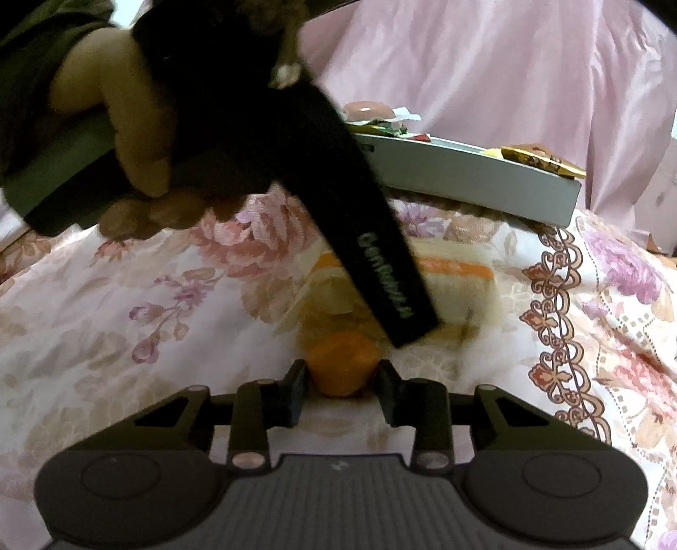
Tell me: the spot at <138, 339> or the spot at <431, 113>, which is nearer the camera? the spot at <138, 339>
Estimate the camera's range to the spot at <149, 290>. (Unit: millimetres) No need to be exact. about 212 millimeters
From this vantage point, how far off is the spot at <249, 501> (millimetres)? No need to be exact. about 43 millimeters
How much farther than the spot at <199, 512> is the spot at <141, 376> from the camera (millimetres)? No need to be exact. about 112 millimeters
